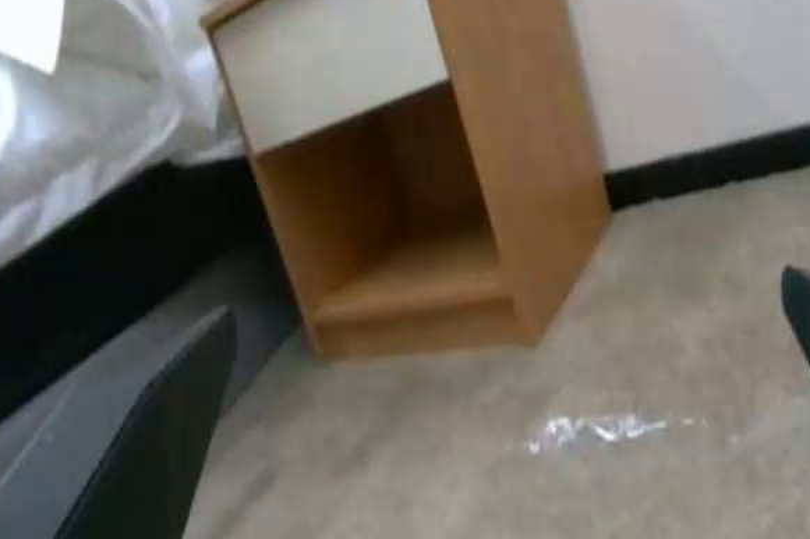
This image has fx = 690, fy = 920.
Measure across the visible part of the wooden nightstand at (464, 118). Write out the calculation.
Actual size ~ 48.7 cm
Edge pixels: (260, 187), (580, 79)
Size in pixels = sqrt((580 - 260)**2 + (187 - 79)**2) = 338 px
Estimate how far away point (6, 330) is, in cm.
80.2
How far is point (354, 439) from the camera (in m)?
0.850
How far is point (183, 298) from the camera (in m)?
1.012
